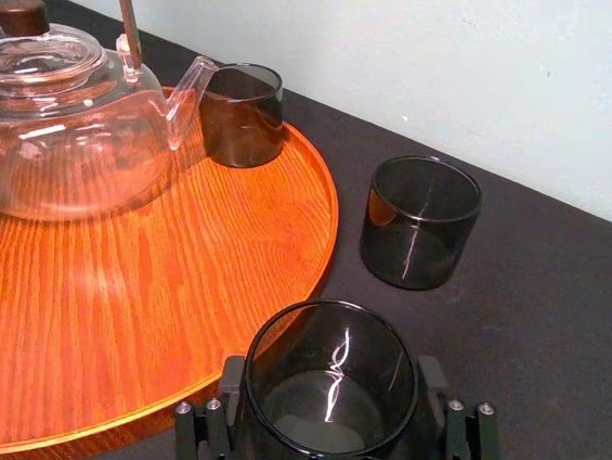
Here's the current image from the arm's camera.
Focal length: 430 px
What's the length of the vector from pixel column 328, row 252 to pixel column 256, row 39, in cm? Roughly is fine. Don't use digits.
Thirty-two centimetres.

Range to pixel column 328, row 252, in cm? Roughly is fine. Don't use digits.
Twenty-seven centimetres.

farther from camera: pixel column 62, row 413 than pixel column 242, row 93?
No.

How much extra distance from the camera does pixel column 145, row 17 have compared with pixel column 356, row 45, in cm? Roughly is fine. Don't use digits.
Nineteen centimetres.

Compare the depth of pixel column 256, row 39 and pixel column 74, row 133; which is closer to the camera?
Pixel column 74, row 133.

